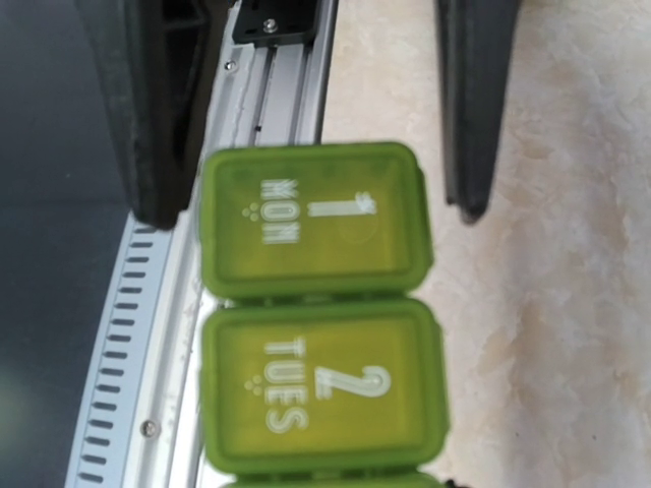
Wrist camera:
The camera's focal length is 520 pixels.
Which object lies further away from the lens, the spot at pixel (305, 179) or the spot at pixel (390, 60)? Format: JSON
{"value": "spot at pixel (390, 60)"}
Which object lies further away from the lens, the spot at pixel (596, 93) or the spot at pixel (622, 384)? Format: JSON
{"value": "spot at pixel (596, 93)"}
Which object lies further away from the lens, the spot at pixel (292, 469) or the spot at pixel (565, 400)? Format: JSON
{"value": "spot at pixel (565, 400)"}
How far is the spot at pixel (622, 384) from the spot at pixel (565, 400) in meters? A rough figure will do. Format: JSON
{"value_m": 0.03}
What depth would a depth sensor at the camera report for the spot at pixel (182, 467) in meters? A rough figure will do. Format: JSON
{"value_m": 0.27}
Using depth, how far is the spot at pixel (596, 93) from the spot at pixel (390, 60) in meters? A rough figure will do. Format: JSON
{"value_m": 0.15}
